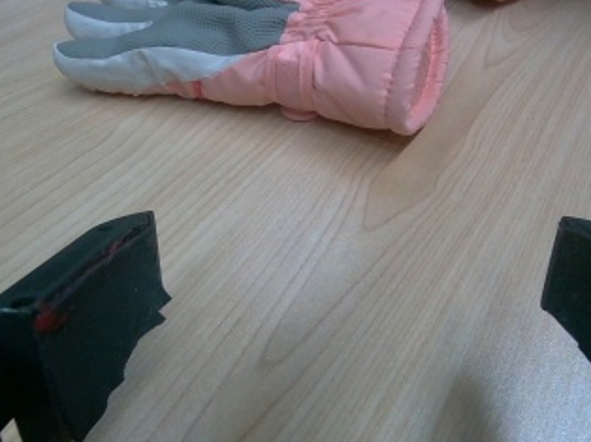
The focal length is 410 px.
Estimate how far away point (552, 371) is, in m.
0.113
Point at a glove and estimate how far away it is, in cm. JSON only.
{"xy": [332, 53], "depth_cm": 16.2}
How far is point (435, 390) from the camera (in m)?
0.111
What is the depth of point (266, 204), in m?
0.158
